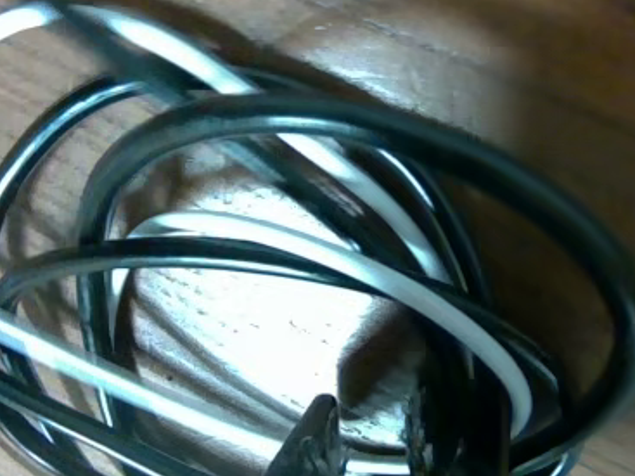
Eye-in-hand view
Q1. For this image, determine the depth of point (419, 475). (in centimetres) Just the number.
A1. 7.2

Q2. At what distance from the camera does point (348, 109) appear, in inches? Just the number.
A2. 2.9

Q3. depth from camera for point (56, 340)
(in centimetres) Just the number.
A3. 11.7

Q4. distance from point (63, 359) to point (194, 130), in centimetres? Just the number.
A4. 6.1

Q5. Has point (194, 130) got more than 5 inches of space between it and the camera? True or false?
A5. false

